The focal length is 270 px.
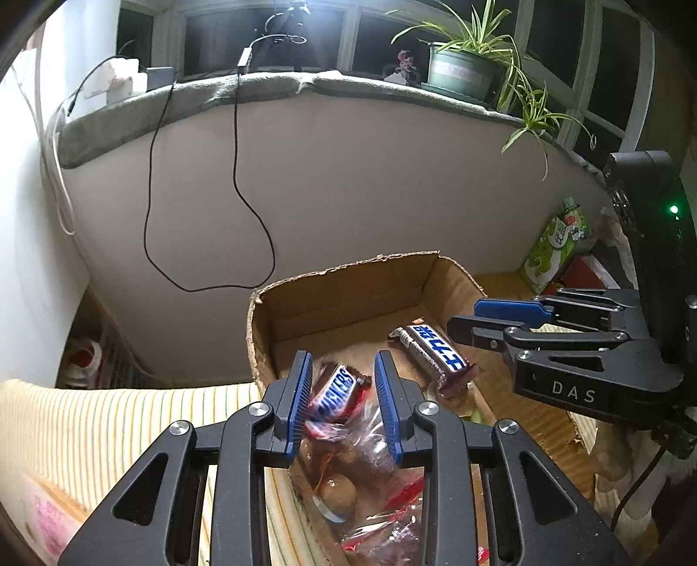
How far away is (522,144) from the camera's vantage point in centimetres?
41.1

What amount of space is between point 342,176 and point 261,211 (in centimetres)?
14.2

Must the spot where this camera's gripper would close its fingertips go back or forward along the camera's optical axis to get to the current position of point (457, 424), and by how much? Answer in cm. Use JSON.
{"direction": "back", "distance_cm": 6.2}

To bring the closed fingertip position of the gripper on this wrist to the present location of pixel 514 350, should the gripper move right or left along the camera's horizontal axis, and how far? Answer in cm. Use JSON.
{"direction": "right", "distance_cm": 8.0}

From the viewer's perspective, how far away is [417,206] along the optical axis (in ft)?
1.58

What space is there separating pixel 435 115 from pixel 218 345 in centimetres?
68.9

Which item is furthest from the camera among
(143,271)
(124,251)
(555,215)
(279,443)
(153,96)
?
(555,215)

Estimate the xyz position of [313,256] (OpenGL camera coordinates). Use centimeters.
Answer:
(-5.6, 6.2, -51.1)

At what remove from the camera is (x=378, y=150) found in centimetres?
38.3

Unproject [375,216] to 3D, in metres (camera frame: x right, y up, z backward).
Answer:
(0.059, 0.133, -0.477)

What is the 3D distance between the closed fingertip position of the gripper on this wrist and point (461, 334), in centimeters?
7.5

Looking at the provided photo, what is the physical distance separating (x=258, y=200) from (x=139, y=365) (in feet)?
1.98

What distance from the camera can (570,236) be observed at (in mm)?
537

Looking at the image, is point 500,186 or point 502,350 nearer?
point 502,350

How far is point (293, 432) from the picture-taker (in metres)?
0.07

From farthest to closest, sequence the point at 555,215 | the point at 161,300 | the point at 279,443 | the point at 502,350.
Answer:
the point at 555,215
the point at 161,300
the point at 502,350
the point at 279,443

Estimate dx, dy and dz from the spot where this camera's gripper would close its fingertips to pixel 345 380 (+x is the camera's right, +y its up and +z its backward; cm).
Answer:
(0.2, -2.6, -4.2)

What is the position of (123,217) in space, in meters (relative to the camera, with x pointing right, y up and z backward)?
(-0.367, 0.119, -0.323)

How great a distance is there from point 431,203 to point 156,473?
537mm

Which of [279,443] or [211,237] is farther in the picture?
[211,237]

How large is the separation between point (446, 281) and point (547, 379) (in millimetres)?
156

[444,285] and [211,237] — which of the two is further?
[211,237]

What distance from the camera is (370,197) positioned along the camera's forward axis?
0.45 meters

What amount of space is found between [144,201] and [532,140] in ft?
2.47

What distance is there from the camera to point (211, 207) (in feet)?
1.22

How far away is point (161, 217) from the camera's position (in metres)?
0.35

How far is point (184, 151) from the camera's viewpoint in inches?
11.67
